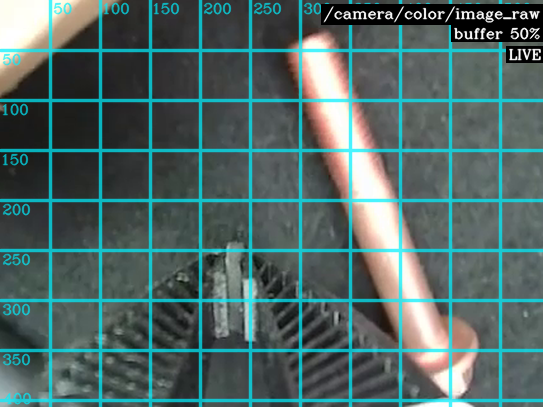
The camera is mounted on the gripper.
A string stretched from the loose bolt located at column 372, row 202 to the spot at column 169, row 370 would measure 3 inches.
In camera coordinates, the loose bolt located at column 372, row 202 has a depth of 6 inches.
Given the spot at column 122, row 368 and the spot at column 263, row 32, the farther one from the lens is the spot at column 263, row 32.
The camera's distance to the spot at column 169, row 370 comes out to 4 inches.
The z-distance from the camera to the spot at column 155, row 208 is 6 inches.
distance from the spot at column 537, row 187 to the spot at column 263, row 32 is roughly 3 inches
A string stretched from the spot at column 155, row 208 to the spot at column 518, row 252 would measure 4 inches.
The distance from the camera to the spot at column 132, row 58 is 6 inches.
